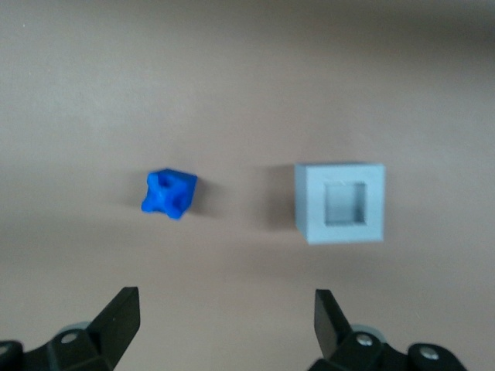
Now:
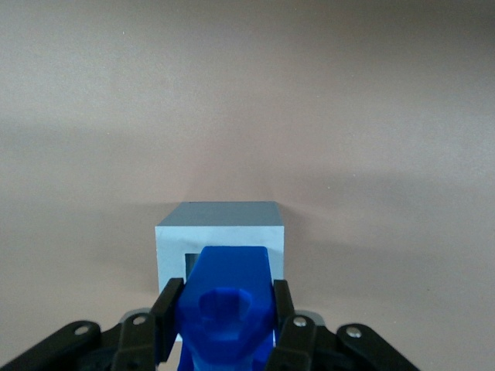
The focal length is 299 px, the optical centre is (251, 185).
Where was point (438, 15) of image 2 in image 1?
[459, 37]
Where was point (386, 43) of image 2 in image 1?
[428, 56]
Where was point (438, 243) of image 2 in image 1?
[465, 187]
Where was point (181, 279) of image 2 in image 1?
on the gripper
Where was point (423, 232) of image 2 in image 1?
[455, 180]
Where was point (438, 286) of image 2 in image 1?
[466, 217]
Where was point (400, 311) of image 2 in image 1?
[442, 237]
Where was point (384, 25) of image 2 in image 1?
[426, 44]
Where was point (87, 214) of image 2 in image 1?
[230, 174]
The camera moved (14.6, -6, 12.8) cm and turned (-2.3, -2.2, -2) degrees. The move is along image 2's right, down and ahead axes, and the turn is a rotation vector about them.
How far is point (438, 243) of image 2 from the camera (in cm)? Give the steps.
Match in image 1: (465, 187)
Lens distortion: small
Corrected for the turn = (465, 187) rotated by (2.3, 2.2, 2) degrees = (483, 183)
Shift in y = 183 − 243 = -60 px
Pixels from centre = 183 − 185 = -2 px
Depth = (focal length × move down − pixels from centre × move ahead) / shift = (299 × (-6) − (-2) × 12.8) / (-60) = (-1794 − (-25.6)) / (-60) = -1768.4 / (-60) = 29.5 cm
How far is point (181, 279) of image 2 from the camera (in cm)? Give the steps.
Match in image 1: it moves with the camera, so can't triangulate
Depth by eye ≈ 14.5 cm
